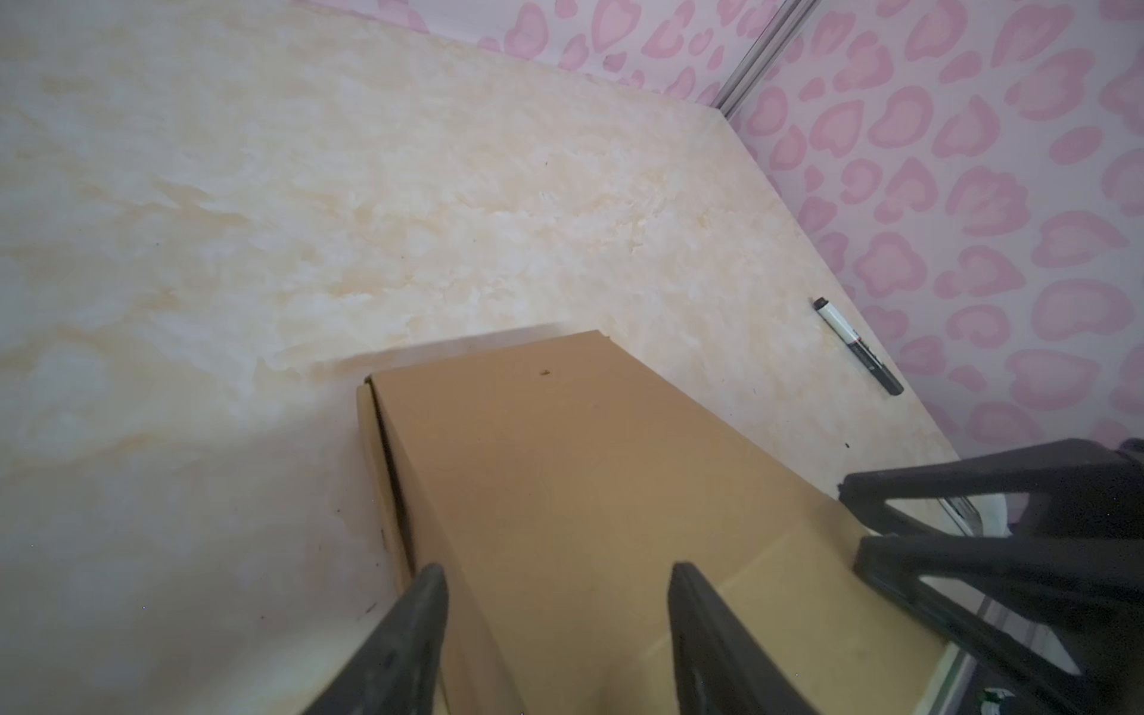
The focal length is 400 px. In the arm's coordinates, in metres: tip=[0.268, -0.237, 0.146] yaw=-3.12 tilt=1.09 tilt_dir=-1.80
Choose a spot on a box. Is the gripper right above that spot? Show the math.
Box: pixel (562, 478)
Going straight down, the gripper lands at: (518, 595)
Offset right in the picture ≈ 0.023 m
Offset up in the picture ≈ 0.038 m
Picture right, in the arm's axes = (cos(yaw), sin(yaw)) = (cos(-3.12), sin(-3.12)) = (-1.000, -0.022)
Picture up, in the arm's axes = (-sin(yaw), cos(yaw)) = (0.022, -1.000)
Move = offset right × picture right + offset up × picture up = 0.023 × (-1.000, -0.022) + 0.038 × (0.022, -1.000) = (-0.022, -0.039) m
Goal = tip + move = (0.268, -0.237) + (-0.022, -0.039) = (0.246, -0.276) m
Distance to move = √((-0.022)² + (-0.039)²) = 0.045 m
Lined up (within 0.02 m)? 0.045 ≥ 0.02, so no
